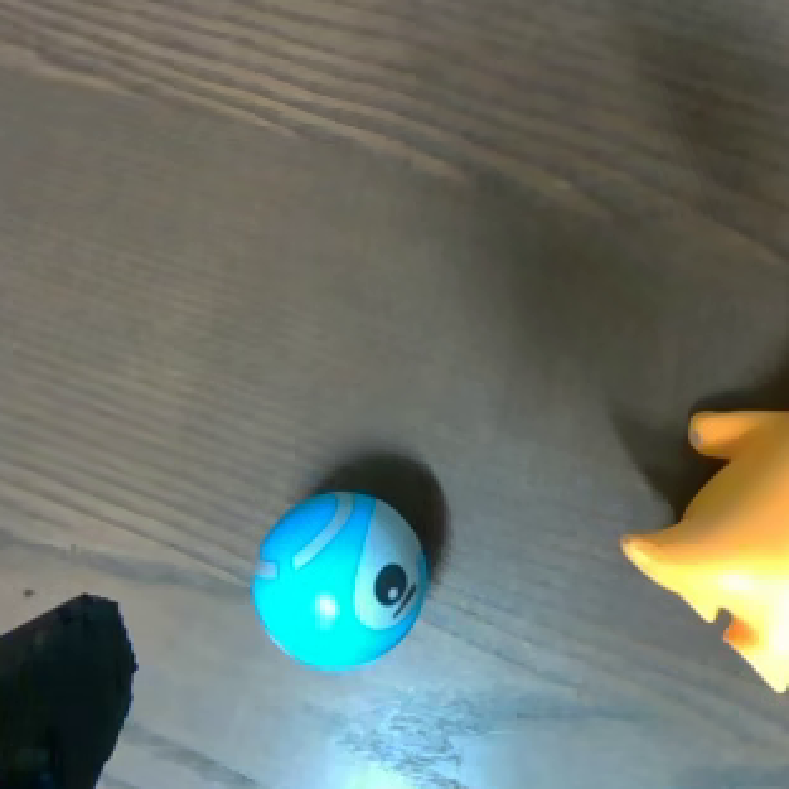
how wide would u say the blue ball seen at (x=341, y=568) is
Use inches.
Roughly 2.2 in.
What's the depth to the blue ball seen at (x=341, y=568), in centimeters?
It's roughly 26.1 cm from the lens.
